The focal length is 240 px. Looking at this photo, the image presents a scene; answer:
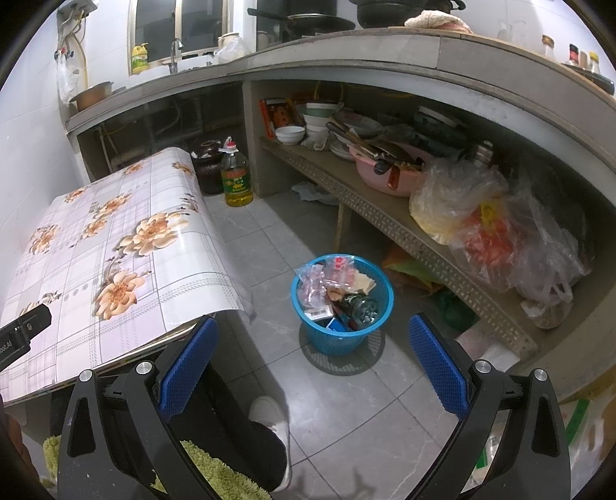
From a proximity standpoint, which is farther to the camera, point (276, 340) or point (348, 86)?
point (348, 86)

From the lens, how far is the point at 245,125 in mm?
1067

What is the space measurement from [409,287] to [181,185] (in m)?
0.808

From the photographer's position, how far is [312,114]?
85.3 cm

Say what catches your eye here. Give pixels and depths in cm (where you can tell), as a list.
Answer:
- pink basin (370, 174)
- blue trash basket (379, 319): 51.8 cm
- oil bottle (236, 177): 111.8 cm
- flowered plaid cloth (77, 246)
- low shelf (385, 215): 55.8 cm

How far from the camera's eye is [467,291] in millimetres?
407

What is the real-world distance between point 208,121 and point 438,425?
1883 millimetres

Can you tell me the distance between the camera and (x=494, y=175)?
322 mm

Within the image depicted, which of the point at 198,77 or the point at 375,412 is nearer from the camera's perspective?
the point at 375,412

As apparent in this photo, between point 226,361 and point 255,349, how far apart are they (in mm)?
99

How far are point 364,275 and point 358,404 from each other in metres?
0.358

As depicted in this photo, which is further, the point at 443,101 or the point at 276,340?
the point at 276,340

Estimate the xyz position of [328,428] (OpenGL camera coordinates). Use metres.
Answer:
(0.038, -0.461, -0.495)

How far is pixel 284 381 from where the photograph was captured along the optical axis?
59.3 centimetres

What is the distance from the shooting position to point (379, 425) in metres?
0.494

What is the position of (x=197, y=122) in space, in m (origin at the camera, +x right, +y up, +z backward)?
(-0.747, 0.838, -1.213)

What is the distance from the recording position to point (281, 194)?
131.6cm

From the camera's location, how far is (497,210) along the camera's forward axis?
35.5 cm
